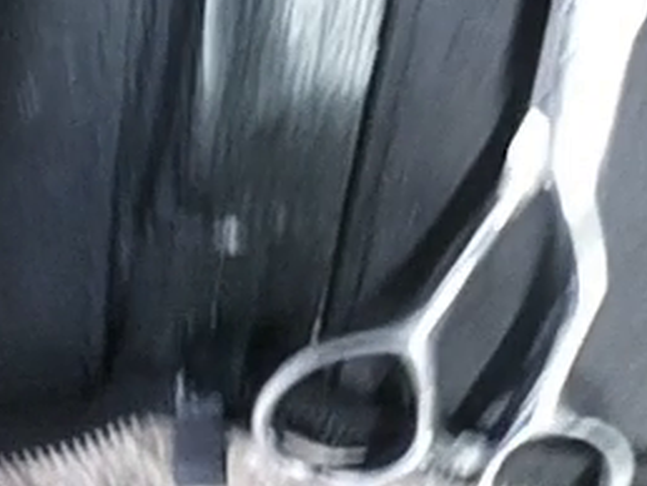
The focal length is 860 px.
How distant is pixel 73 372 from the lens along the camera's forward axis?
0.12m

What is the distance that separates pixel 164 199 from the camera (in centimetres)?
10.8

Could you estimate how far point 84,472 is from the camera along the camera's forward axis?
0.463 feet

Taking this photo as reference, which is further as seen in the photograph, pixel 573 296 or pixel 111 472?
pixel 111 472

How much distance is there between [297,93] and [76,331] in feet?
0.14

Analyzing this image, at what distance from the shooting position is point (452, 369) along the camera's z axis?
12.1 cm

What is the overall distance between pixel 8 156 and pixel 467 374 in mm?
69

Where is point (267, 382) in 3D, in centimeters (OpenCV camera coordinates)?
(-0.8, 1.9, 11.9)

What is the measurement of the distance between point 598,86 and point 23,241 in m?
0.08

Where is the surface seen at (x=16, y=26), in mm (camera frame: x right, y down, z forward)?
(-36, -25, 93)

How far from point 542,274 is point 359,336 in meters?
0.03

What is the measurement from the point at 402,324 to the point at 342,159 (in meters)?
0.03

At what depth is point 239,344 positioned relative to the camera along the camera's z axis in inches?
4.58

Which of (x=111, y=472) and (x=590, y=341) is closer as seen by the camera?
(x=590, y=341)

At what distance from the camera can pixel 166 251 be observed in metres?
0.11

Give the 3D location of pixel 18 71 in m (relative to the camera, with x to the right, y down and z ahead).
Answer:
(-0.036, -0.020, 0.095)

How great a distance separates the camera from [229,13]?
0.326 feet

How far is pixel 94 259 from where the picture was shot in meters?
0.11

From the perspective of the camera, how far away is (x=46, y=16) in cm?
9.4

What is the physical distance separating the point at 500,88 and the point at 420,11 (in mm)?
14
